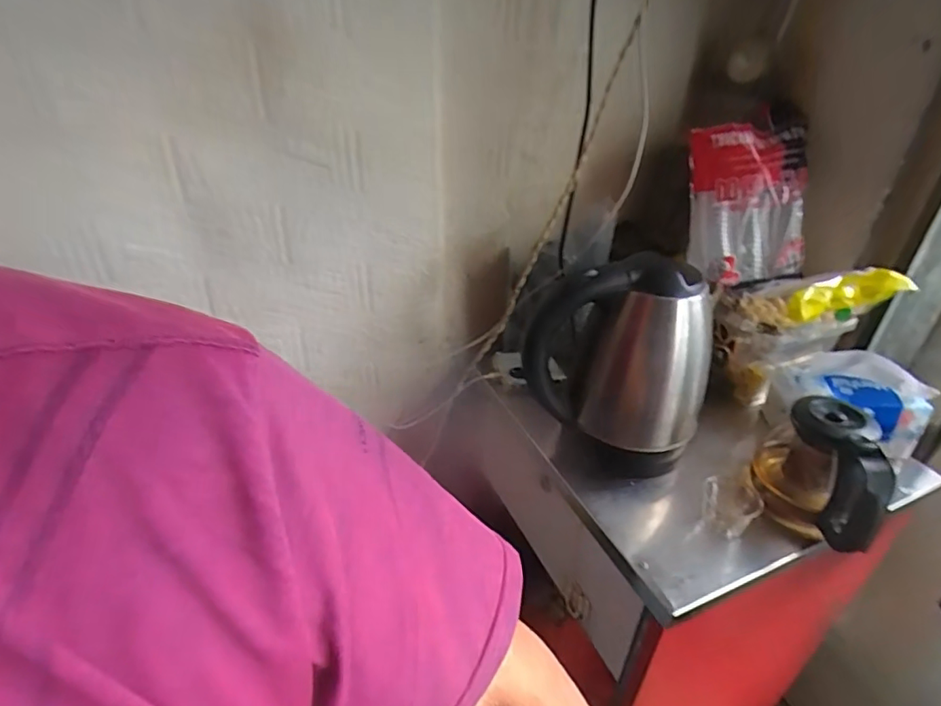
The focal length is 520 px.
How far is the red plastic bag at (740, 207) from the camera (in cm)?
67.5
